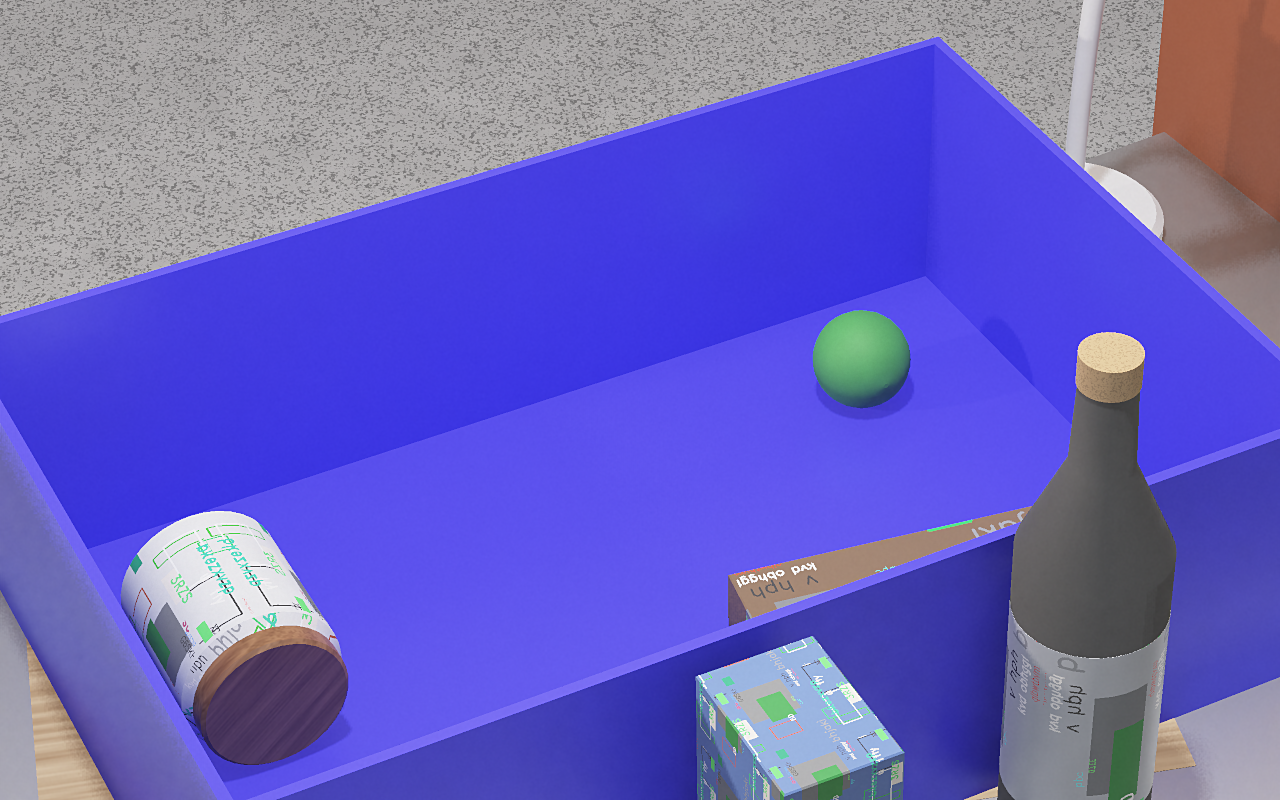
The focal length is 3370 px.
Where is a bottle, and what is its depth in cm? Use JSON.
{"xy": [1089, 604], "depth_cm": 155.5}
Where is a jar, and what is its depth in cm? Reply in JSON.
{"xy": [235, 637], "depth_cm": 169.6}
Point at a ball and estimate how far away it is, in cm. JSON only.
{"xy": [861, 359], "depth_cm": 192.5}
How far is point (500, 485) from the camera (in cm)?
191.4
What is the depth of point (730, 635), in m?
1.564
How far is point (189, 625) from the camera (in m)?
1.710
